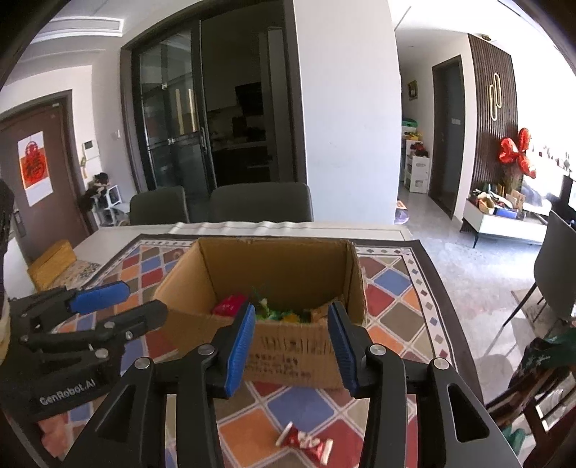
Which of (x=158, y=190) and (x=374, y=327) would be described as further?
(x=158, y=190)

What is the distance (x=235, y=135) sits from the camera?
327.1cm

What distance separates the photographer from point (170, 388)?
0.062m

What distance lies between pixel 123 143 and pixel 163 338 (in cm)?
199.3

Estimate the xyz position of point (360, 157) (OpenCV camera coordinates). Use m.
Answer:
(0.423, -0.551, 1.223)

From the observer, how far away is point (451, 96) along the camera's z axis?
74.47 inches

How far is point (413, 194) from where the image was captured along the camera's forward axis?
3025mm

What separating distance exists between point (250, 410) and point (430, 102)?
3779 mm

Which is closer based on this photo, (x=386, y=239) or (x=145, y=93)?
(x=386, y=239)

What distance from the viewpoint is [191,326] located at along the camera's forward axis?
20.5 cm

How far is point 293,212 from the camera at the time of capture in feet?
2.342

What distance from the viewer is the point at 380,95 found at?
0.993m

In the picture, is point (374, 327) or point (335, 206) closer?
point (374, 327)

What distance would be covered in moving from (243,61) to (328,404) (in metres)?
3.990

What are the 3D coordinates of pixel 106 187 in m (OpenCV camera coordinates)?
(-1.776, -0.584, 1.514)

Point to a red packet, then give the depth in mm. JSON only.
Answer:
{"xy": [230, 305], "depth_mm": 336}

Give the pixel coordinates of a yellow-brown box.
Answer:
[52,263]

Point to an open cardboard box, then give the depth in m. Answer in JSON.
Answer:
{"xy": [292, 353], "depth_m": 0.201}

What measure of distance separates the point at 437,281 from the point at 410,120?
13.206 feet

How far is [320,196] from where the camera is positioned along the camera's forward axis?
140.1 cm
